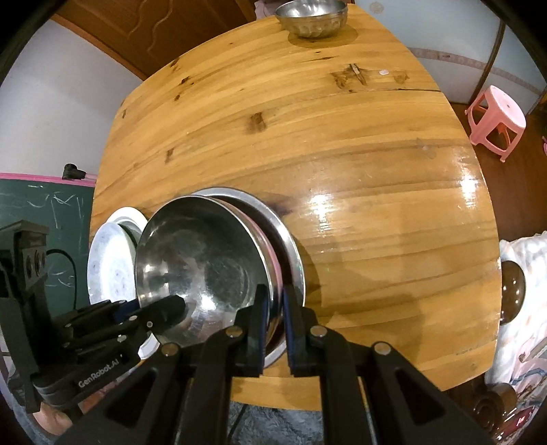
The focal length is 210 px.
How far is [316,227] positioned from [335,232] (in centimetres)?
1.7

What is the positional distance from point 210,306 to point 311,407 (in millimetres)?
144

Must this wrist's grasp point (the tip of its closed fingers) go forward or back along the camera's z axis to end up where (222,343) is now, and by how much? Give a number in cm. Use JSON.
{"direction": "back", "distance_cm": 5.8}

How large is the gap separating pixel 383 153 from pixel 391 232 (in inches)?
2.91

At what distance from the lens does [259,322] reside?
0.09m

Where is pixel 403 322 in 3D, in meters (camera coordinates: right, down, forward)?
(0.110, 0.074, 0.142)

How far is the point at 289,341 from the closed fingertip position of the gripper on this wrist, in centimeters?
5.3

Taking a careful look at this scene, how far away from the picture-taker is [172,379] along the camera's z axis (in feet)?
0.17

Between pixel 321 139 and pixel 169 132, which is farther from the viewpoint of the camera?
pixel 169 132

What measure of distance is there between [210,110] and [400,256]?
290 millimetres

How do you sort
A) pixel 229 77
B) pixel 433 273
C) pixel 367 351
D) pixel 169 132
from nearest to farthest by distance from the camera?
1. pixel 367 351
2. pixel 433 273
3. pixel 229 77
4. pixel 169 132

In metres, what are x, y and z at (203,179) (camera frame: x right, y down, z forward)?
(-0.081, -0.065, 0.227)

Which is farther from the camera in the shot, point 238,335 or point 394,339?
point 394,339

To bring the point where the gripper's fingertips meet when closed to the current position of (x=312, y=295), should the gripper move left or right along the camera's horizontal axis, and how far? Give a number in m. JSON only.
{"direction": "right", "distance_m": 0.032}

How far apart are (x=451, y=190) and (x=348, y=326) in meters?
0.16

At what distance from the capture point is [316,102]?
194 mm

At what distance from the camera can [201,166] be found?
23.1 centimetres

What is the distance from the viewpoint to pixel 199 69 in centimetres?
28.0

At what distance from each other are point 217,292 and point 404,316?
0.16m

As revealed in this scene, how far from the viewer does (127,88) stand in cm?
87.1

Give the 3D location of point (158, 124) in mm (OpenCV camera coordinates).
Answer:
(-201, -194, 285)

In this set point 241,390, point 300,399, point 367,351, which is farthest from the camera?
point 241,390

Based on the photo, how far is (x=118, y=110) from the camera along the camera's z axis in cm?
39.3

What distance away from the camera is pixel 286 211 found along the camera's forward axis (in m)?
0.19

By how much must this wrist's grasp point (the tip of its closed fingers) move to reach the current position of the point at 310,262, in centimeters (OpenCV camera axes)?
(3.0, -1.4, 4.7)

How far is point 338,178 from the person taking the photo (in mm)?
177
